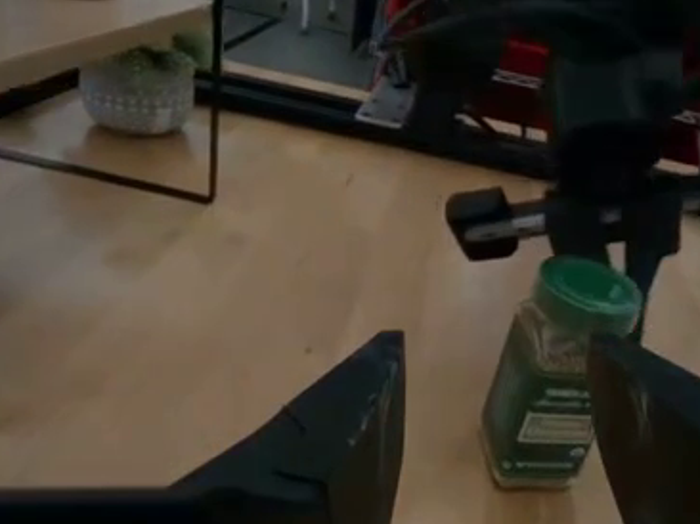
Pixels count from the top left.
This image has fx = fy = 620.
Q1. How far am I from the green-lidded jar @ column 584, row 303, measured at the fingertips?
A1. 142mm

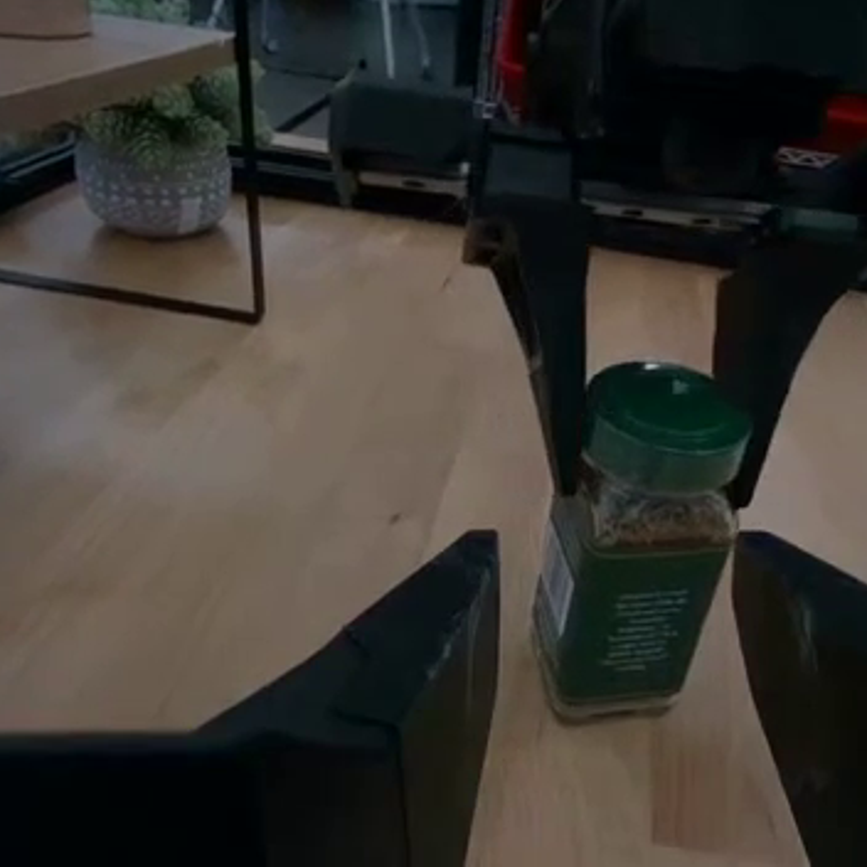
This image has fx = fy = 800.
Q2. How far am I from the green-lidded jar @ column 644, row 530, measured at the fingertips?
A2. 92mm

